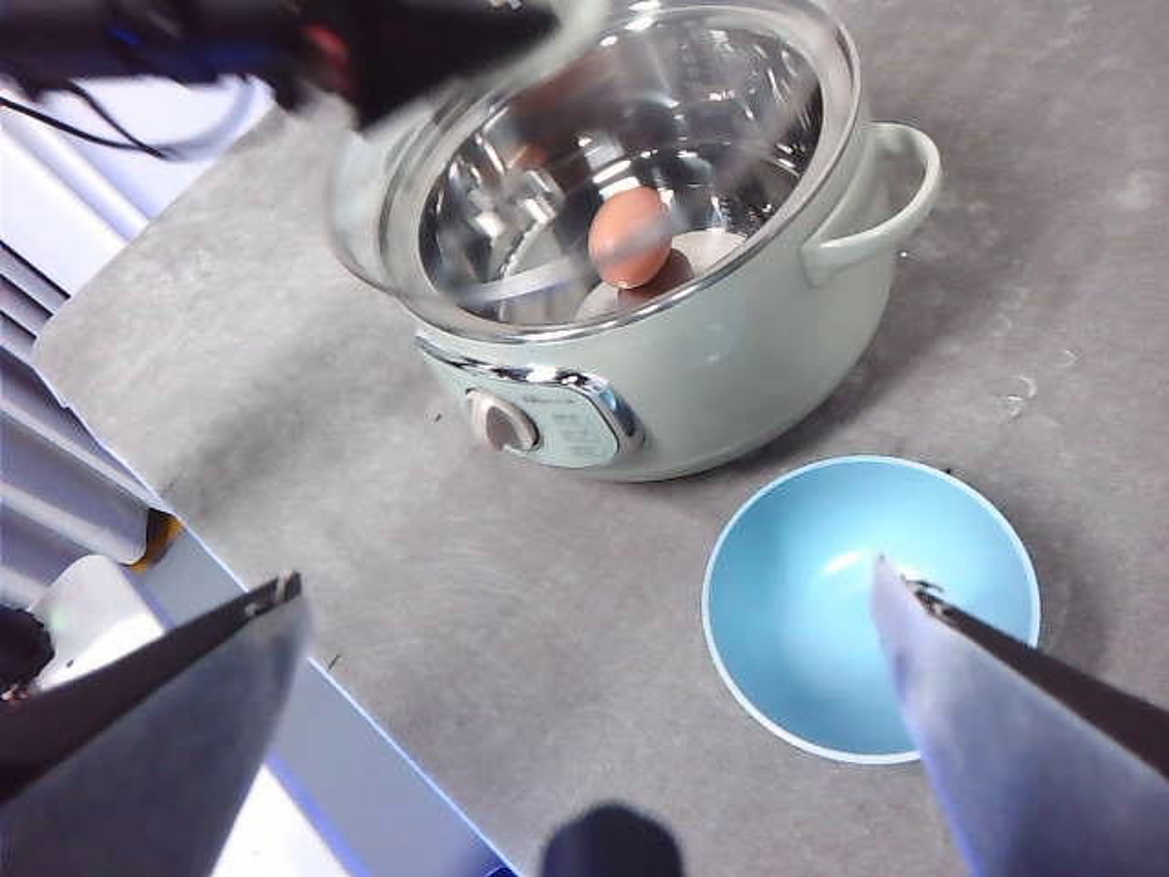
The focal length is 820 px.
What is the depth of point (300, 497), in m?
0.525
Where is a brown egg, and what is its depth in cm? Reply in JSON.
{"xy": [631, 236], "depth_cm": 41.6}
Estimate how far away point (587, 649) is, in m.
0.399
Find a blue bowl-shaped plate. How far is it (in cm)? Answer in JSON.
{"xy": [793, 644], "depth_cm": 35.2}
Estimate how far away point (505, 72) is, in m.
0.342
